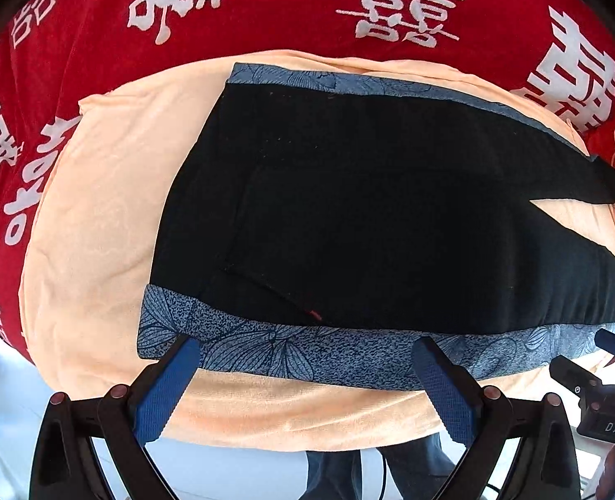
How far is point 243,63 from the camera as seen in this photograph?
28.3 centimetres

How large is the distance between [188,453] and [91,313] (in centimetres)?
70.3

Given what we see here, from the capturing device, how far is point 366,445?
196 mm

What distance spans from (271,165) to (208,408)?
226 mm

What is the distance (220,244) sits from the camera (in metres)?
0.19

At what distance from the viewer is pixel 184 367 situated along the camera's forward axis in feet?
0.31

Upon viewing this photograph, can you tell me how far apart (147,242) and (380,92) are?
1.099 ft

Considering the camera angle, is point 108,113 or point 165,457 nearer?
point 108,113

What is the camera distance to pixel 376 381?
0.569 ft

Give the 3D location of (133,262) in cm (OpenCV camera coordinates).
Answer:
(-16.8, 1.0, 20.3)

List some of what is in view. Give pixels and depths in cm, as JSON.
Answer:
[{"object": "peach cloth", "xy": [95, 229], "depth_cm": 21.2}]

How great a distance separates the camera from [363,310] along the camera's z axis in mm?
182

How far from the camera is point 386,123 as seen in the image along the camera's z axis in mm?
258

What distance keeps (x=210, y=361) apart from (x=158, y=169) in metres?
0.21

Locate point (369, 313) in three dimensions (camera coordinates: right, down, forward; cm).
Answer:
(4.7, 4.7, 18.1)

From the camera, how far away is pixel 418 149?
23.9cm

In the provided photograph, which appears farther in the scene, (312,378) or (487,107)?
(487,107)
